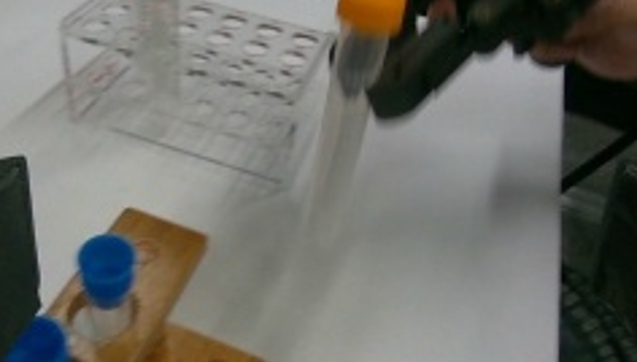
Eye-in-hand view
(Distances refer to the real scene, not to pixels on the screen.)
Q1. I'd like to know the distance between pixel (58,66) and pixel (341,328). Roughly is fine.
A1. about 29 centimeters

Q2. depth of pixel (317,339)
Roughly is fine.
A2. about 30 centimeters

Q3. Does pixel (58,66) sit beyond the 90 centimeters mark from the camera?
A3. no

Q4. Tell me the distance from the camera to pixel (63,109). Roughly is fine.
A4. about 39 centimeters

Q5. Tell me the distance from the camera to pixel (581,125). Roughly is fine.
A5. about 160 centimeters

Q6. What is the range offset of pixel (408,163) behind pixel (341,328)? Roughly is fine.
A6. about 10 centimeters

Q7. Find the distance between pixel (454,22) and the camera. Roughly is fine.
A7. about 20 centimeters

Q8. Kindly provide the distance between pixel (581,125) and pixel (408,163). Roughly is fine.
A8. about 135 centimeters

